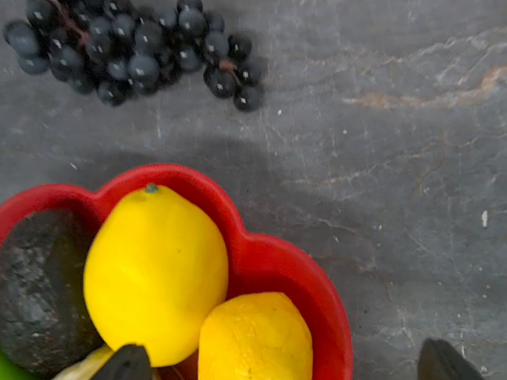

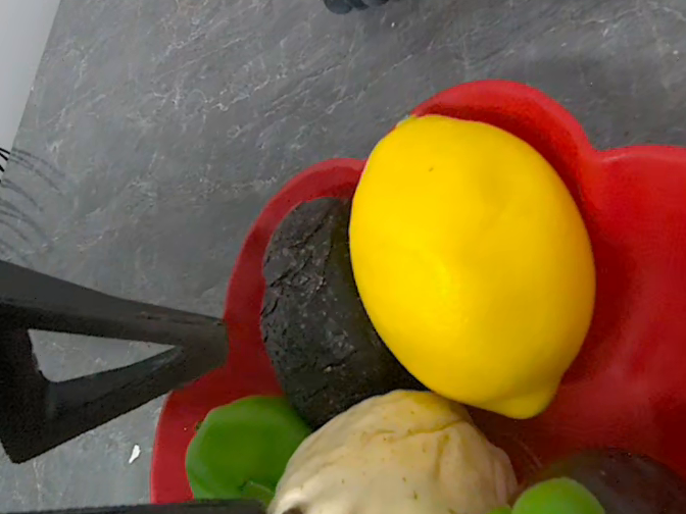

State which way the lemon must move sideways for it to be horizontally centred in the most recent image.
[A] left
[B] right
A
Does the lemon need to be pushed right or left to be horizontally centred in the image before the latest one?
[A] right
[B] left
A
